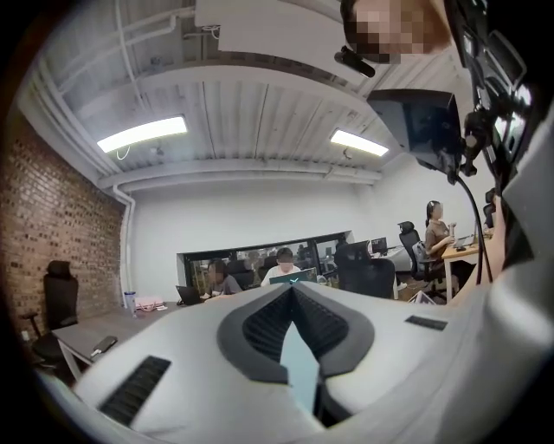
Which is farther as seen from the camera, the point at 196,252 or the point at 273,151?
the point at 273,151

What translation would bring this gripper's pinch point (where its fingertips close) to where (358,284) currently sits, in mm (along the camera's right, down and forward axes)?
(511, 393, 650)

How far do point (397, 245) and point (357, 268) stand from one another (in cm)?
228.5

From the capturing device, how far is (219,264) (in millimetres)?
1365

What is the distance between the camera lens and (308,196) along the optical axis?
2.676 metres

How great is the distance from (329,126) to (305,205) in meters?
1.498

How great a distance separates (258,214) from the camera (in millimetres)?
2293

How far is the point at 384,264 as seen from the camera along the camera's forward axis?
1.983 ft

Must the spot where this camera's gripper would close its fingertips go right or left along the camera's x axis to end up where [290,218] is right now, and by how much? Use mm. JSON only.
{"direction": "right", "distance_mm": 142}

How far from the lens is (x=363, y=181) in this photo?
259.0 cm

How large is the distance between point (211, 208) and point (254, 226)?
0.806 m

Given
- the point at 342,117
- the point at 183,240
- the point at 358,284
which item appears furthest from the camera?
the point at 183,240

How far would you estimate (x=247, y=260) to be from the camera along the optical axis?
2213mm

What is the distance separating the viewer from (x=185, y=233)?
183.7cm

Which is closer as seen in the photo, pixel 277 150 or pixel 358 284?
pixel 358 284

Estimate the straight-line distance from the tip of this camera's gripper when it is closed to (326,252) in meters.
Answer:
2.854

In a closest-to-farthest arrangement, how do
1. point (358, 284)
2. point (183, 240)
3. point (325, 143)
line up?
point (358, 284)
point (183, 240)
point (325, 143)

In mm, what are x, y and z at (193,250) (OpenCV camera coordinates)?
(-1423, 505, 1814)

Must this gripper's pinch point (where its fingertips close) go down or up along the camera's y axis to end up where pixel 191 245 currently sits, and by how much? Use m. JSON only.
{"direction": "down", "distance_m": 0.384}

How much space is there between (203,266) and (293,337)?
214.2cm

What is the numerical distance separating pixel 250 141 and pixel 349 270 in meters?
2.143

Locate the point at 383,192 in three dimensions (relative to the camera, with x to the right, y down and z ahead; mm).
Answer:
(2299, -608, 2522)

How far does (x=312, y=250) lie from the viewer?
2.608 m

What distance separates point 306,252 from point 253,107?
258.9 cm

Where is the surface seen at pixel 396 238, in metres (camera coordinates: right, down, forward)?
(2.456, 0.421, 2.281)

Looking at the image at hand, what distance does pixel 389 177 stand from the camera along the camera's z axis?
91.62 inches

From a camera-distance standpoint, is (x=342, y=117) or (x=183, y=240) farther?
(x=183, y=240)
